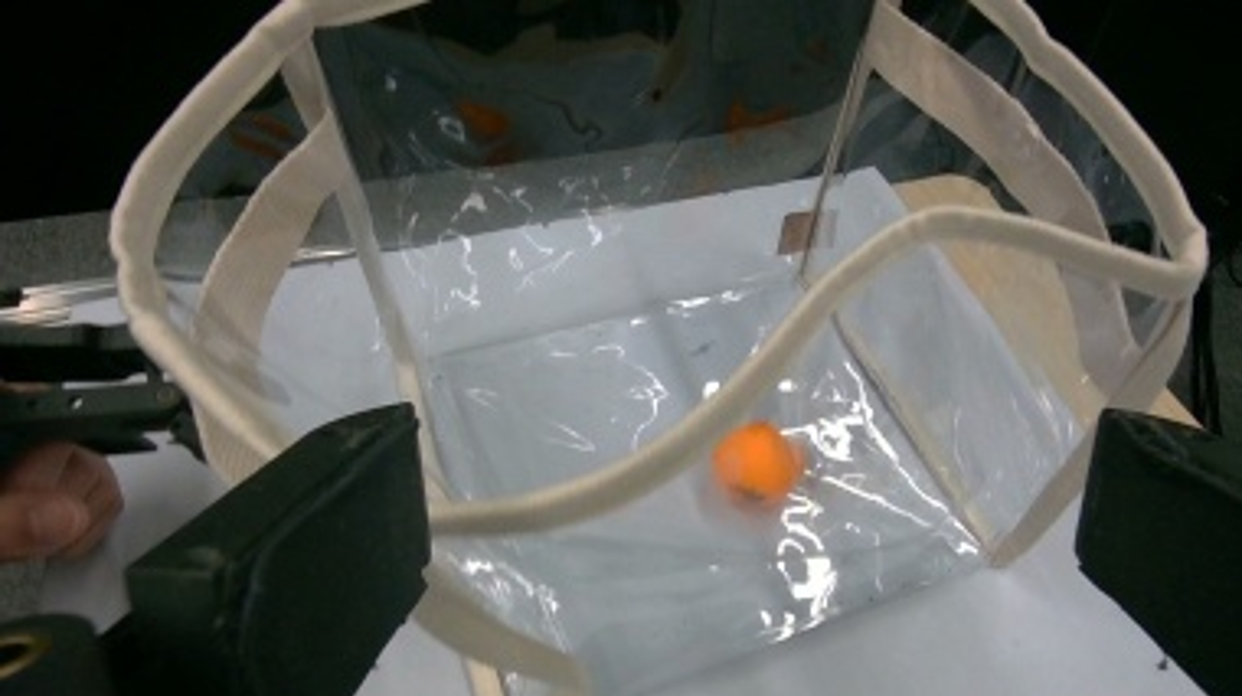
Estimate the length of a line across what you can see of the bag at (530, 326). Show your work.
True size ≈ 26.0 cm
Opposite edges: (208, 451), (1113, 101)
Apparent size = √((1113 - 208)² + (451 - 101)²) = 970 px
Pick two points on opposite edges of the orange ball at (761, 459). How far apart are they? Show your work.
True size ≈ 3.6 cm
Opposite edges: (731, 491), (784, 437)
Apparent size = √((784 - 731)² + (491 - 437)²) = 76 px
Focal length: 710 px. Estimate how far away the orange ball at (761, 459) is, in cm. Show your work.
Distance from the camera = focal length · true size / apparent size = 710 · 3.6 / 76 = 33.6 cm
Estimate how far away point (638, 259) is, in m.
0.426
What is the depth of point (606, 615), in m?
0.309
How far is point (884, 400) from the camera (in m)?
0.393
